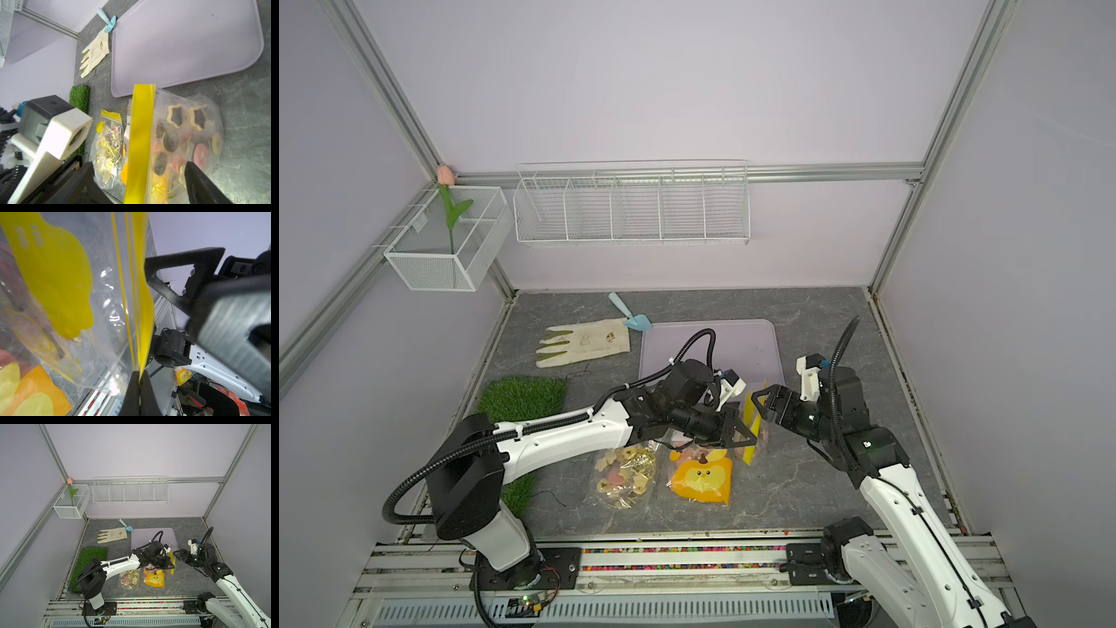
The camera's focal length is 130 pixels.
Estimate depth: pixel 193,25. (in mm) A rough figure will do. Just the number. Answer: 262
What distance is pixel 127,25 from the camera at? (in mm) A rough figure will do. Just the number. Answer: 424
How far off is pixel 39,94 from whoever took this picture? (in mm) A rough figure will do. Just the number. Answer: 663
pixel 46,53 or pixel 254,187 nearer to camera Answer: pixel 254,187
